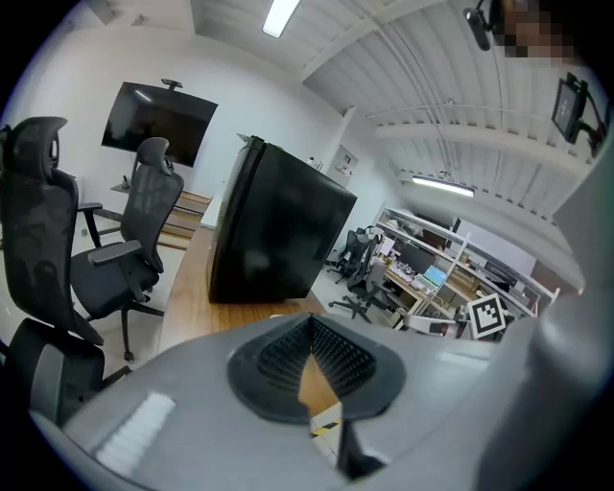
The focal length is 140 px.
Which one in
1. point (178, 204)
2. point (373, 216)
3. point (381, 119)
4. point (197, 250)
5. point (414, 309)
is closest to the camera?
point (197, 250)

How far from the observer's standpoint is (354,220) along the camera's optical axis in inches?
112.83

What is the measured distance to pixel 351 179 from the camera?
7.664ft

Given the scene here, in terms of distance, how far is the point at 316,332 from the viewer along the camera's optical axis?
0.098 metres

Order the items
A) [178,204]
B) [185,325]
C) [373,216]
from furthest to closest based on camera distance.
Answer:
[373,216]
[178,204]
[185,325]

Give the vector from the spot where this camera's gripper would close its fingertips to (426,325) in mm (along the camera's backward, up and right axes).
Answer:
(-133, -129, 252)

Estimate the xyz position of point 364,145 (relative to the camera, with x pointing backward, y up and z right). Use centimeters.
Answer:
(-214.5, 170.9, 95.4)

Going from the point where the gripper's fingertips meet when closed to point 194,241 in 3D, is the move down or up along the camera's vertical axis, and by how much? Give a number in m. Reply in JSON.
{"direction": "up", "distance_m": 0.065}

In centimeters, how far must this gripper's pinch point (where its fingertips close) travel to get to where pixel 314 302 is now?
57.4

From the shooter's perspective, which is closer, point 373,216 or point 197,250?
point 197,250

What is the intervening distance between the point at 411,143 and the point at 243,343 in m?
3.232

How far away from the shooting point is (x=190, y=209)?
1462 millimetres

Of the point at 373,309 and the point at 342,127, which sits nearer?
the point at 342,127

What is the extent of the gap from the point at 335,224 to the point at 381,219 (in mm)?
3349

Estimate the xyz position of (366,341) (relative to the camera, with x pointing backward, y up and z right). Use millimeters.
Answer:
(-65, -52, 31)

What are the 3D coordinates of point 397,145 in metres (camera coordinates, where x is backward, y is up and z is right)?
(-2.229, 1.907, 1.714)

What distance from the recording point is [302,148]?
6.108ft

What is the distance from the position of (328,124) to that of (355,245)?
80.93 inches

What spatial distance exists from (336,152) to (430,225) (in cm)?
248.0

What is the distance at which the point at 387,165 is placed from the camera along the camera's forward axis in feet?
9.022

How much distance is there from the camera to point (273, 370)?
0.065m

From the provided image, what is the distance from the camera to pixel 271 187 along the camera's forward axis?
1.080 feet

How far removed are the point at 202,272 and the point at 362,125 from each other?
2879 mm

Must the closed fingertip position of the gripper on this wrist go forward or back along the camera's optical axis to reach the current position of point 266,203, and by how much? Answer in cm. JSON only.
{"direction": "forward", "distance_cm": 23.2}

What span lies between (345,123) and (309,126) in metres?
0.615

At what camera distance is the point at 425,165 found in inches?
90.39

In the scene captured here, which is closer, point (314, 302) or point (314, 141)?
point (314, 302)
